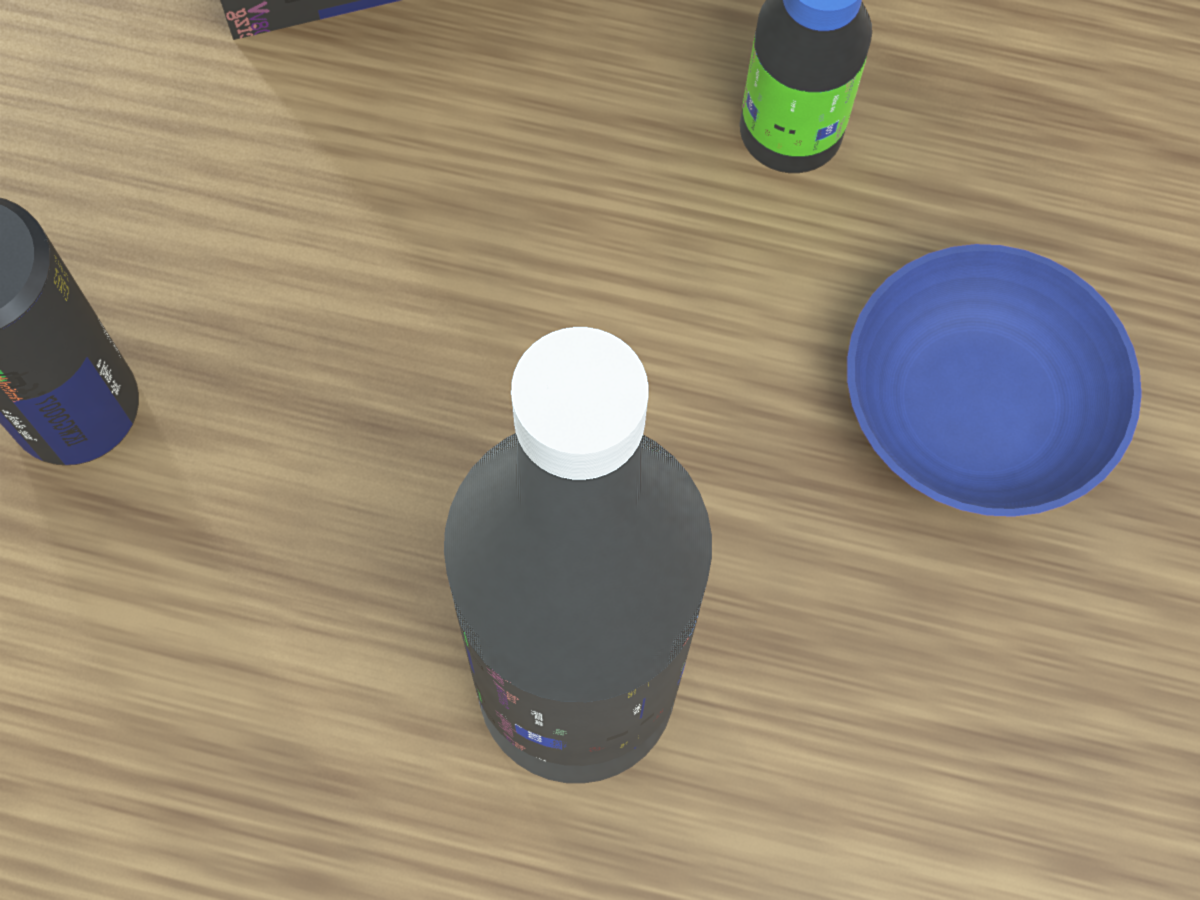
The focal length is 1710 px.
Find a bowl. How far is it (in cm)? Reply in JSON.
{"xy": [994, 380], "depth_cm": 70.0}
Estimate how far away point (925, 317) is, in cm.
70.3
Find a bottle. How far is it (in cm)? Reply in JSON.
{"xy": [577, 565], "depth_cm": 43.6}
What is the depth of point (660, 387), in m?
0.70
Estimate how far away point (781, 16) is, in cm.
65.7
